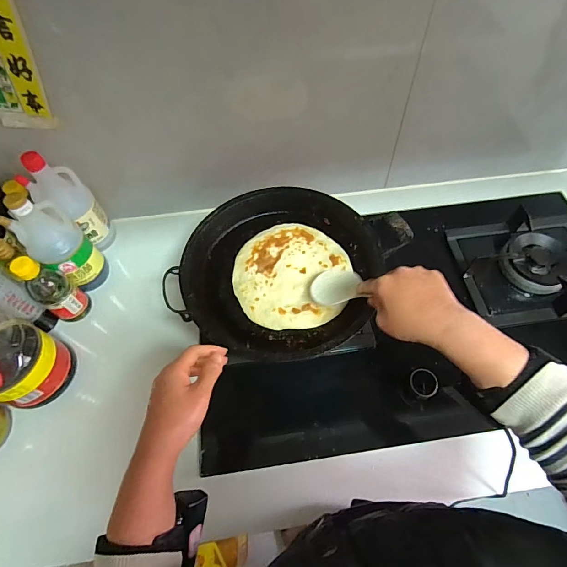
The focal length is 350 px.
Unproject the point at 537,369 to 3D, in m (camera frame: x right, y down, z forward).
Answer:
(0.228, 0.077, 0.310)

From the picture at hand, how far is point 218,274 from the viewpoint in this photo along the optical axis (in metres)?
0.596

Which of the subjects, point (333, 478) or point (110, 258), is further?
point (110, 258)

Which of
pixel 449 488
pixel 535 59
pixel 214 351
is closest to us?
pixel 214 351

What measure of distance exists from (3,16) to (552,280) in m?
0.906

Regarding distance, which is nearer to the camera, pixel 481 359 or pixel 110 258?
pixel 481 359

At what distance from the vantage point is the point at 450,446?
53.1 centimetres

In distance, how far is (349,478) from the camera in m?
0.529

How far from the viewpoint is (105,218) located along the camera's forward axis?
0.716 metres

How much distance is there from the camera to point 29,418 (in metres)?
0.633

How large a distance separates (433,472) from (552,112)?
0.773 meters

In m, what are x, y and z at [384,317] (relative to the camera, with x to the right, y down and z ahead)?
(0.112, 0.037, 0.387)

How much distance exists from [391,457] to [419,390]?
111mm

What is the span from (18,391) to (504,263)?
0.814 m

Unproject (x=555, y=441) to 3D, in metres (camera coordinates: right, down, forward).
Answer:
(0.231, 0.134, 0.293)

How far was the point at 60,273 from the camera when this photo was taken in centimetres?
61.6

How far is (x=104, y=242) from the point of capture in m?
0.753

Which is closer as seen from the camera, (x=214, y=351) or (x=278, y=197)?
(x=214, y=351)

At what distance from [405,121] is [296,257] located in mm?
333

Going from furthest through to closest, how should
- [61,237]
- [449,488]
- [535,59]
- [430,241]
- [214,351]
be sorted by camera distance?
[535,59]
[430,241]
[61,237]
[449,488]
[214,351]

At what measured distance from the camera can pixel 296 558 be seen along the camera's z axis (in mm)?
284

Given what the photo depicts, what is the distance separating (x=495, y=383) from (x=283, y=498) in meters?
0.346

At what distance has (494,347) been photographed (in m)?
0.321
